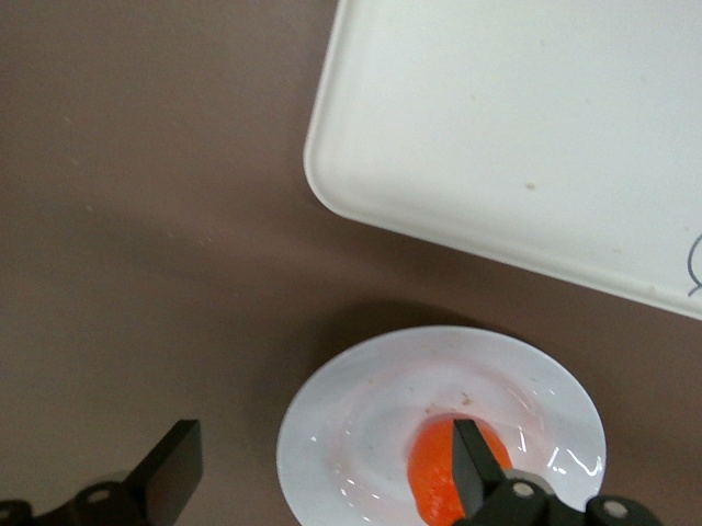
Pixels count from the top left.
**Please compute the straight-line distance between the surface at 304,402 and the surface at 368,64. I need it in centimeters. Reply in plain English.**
They're about 22.0 centimetres apart.

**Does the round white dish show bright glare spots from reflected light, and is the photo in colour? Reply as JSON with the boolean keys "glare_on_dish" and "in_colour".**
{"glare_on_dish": true, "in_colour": true}

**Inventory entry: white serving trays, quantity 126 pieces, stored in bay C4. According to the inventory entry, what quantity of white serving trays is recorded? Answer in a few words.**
126 pieces

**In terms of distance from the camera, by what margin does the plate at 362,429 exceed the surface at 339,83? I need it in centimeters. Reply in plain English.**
7.5 centimetres.

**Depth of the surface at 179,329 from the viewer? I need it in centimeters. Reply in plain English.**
The depth is 30.6 centimetres.

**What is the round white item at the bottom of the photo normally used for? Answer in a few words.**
Serving or holding food

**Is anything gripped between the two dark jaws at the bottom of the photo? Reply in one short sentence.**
No, the jaws are wide apart with nothing gripped between them.

